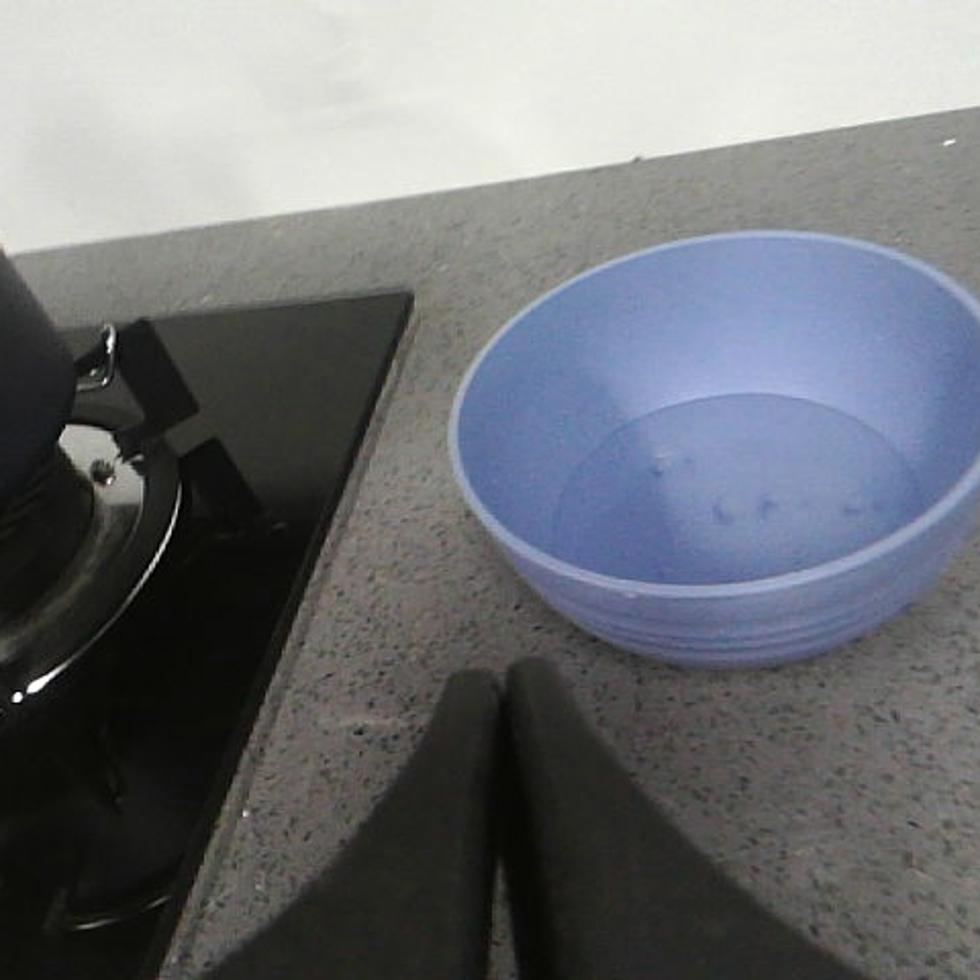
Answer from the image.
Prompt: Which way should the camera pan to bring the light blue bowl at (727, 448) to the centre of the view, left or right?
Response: Right.

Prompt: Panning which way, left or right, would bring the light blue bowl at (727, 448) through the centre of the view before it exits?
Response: Right.

